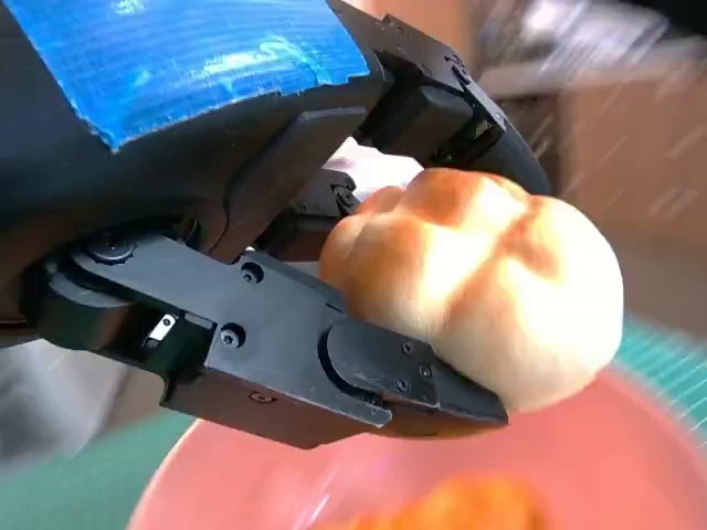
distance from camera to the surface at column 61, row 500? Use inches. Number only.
12
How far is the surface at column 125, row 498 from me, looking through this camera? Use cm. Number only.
29
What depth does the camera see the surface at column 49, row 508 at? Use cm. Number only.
30
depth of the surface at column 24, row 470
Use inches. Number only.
13
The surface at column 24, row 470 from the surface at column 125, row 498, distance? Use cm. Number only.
10
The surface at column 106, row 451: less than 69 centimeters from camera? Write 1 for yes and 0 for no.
1
